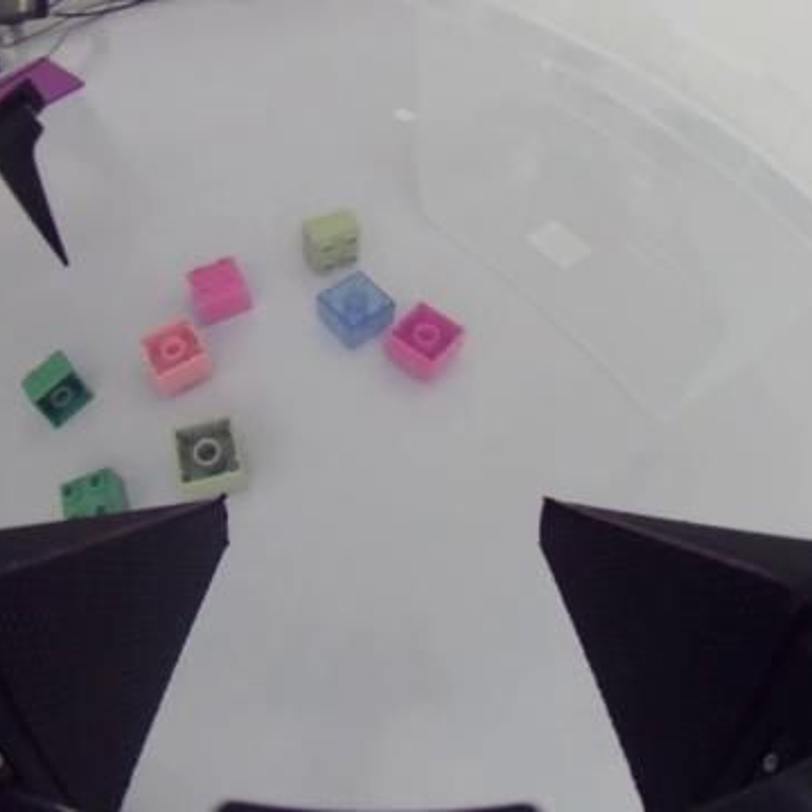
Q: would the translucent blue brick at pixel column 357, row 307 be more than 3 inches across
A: No
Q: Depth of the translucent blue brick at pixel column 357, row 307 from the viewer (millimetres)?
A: 283 millimetres
